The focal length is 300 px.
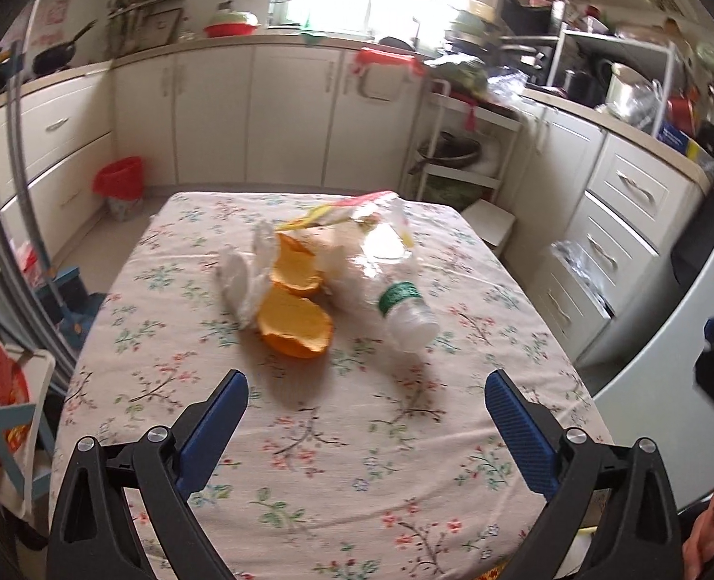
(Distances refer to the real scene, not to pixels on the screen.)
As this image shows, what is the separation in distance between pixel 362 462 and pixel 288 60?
51.28 inches

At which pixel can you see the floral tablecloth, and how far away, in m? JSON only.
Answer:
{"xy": [319, 458], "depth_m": 0.173}

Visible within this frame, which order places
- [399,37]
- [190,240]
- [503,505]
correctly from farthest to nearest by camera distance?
[399,37] → [190,240] → [503,505]

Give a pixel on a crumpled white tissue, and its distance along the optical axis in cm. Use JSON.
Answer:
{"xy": [240, 280], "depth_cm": 25.5}

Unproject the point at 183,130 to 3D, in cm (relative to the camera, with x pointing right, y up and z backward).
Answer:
(-78.9, 71.5, -102.2)

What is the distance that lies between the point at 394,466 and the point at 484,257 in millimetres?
319

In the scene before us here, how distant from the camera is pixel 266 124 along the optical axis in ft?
3.556

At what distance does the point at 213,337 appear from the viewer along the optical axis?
23.2 cm

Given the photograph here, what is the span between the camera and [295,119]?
108.7 cm

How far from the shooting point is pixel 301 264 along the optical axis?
291 mm

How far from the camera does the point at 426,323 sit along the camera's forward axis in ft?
0.748

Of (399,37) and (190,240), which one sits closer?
(190,240)

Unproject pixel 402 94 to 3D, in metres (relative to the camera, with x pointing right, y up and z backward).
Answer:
(0.186, 0.824, -1.043)

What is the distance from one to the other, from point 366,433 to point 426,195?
1.103m

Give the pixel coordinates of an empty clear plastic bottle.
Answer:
(396, 290)

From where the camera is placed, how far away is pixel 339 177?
1.300 m

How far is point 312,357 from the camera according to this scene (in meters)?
0.218

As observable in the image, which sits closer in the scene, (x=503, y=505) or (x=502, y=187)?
(x=503, y=505)

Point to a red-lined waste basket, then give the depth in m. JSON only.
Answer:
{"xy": [120, 189], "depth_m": 0.929}

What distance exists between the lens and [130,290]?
0.245 m

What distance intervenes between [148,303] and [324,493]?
23.4cm
